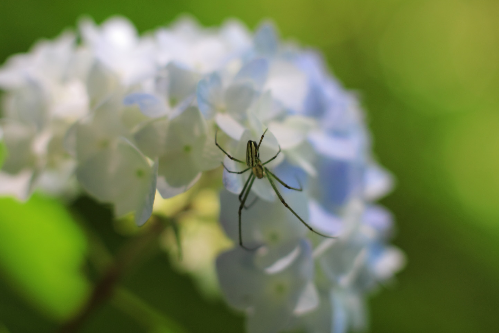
Q1. How far back from the lens is the pale blue petal at (147, 199)? (Unit: cm) Reply in plain English.
A1. From the viewpoint of this photo, the pale blue petal at (147, 199) is 10 centimeters away.

Q2. The white hydrangea petal at (264, 219) — depth? (Unit: cm) Reply in plain English.
A2. The camera's distance to the white hydrangea petal at (264, 219) comes out to 11 centimeters.

Q3. How far is the spider at (260, 174) from me, looking through this camera? (Unit: cm) Reply in plain English.
A3. The depth of the spider at (260, 174) is 11 centimeters.

Q4. What's the camera's distance to the spot at pixel (227, 256)? (Unit: cm) Reply in plain English.
A4. The spot at pixel (227, 256) sits 11 centimeters from the camera.

